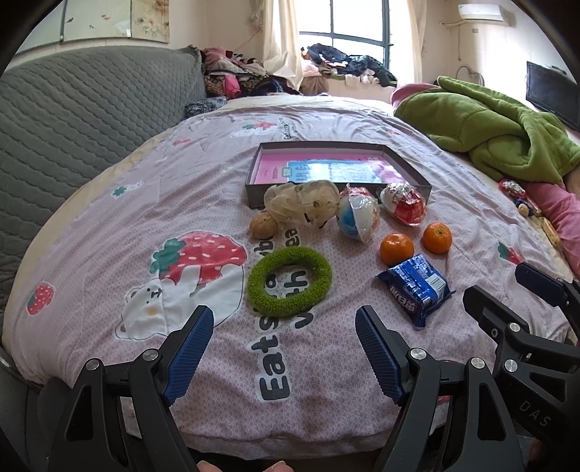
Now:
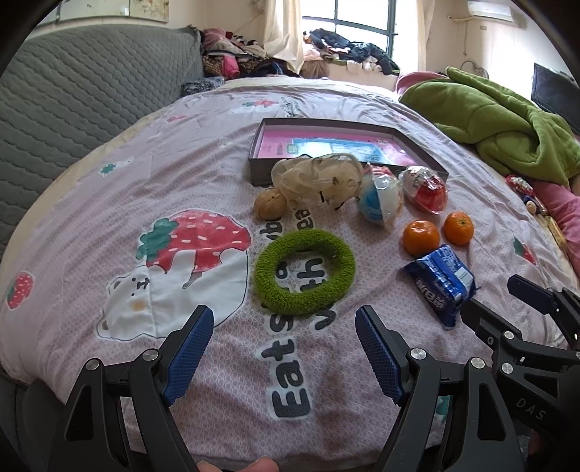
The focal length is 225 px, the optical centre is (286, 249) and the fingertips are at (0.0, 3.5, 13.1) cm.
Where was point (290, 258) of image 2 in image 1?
[279, 271]
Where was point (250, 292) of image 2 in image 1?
[244, 299]
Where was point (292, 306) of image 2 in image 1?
[276, 309]
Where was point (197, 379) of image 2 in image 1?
[199, 368]
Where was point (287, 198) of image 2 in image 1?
[277, 220]
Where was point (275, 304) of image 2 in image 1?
[263, 307]
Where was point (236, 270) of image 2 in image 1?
[233, 281]
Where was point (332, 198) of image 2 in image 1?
[316, 218]
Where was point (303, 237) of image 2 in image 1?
[288, 253]
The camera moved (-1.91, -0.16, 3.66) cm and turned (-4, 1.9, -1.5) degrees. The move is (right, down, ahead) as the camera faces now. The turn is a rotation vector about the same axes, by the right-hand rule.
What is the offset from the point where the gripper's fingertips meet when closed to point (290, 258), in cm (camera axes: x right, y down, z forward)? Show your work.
In image 1: (279, 271)
Lens distortion: small
Corrected for the turn = (279, 271) rotated by (4, -1.9, 1.5) degrees = (271, 255)
Parallax in x = 271 - 290 = -19 px
Pixels from centre = 271 - 286 = -15 px
Depth = (focal length * move right - pixels from centre * move ahead) / parallax = (225 * (-1.91) - (-15) * 3.66) / (-19) = (-429.75 - (-54.9)) / (-19) = -374.85 / (-19) = 19.7 cm
Right of the camera = (x - centre x) * depth / focal length = (290 - 286) * 19.7 / 225 = 0.4 cm
Down from the camera = (y - centre y) * depth / focal length = (258 - 249) * 19.7 / 225 = 0.8 cm
Offset = (right, down, depth) - fingertips = (0.4, 0.8, 19.7) - (0.0, 3.5, 13.1) = (0.4, -2.7, 6.6) cm
Between the fingers? no
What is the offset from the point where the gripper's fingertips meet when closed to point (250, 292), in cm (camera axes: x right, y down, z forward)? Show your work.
In image 1: (244, 299)
Lens distortion: small
Corrected for the turn = (244, 299) rotated by (4, -1.9, 1.5) degrees = (236, 282)
Parallax in x = 236 - 250 = -14 px
Pixels from centre = 236 - 286 = -50 px
Depth = (focal length * move right - pixels from centre * move ahead) / parallax = (225 * (-1.91) - (-50) * 3.66) / (-14) = (-429.75 - (-183)) / (-14) = -246.75 / (-14) = 17.6 cm
Right of the camera ~ -2.9 cm
Down from the camera ~ 3.5 cm
Offset = (right, down, depth) - fingertips = (-2.9, 3.5, 17.6) - (0.0, 3.5, 13.1) = (-2.9, 0.0, 4.5) cm
Between the fingers? no
